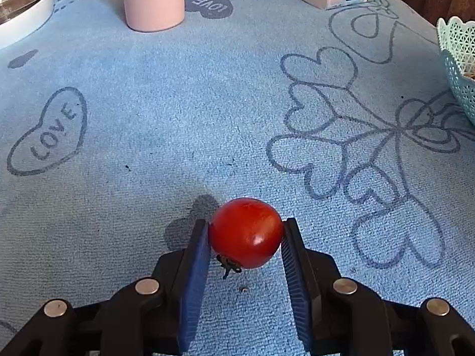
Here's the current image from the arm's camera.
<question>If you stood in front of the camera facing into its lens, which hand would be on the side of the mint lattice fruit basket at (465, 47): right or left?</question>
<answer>left</answer>
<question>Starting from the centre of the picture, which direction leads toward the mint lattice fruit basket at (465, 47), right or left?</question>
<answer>right</answer>
